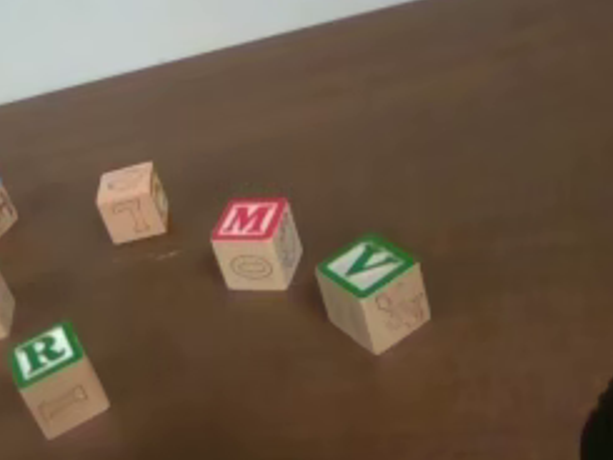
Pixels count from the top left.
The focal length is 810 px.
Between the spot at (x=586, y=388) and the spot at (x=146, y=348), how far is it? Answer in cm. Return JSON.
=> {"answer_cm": 17.7}
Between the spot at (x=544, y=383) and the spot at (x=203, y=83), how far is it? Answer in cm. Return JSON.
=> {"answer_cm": 34.3}
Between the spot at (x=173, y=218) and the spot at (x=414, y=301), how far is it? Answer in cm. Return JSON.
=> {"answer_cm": 16.2}
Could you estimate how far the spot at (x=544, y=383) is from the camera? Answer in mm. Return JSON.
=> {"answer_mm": 316}
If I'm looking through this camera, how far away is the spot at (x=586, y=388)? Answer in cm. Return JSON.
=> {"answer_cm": 31.1}
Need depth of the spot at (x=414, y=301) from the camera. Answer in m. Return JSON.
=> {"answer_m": 0.340}
